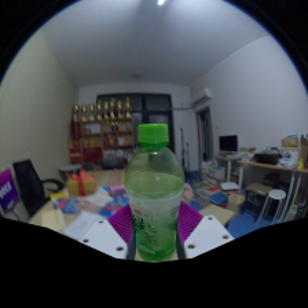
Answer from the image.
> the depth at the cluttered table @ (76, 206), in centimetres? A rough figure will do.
Approximately 44 centimetres.
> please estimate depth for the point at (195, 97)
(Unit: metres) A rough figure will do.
Approximately 3.15 metres.
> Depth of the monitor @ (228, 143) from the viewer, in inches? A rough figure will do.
Approximately 86 inches.
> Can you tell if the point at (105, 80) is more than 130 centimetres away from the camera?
Yes.
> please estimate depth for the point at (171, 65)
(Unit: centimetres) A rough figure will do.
Approximately 232 centimetres.
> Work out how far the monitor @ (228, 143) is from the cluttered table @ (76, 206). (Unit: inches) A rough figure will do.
Approximately 104 inches.
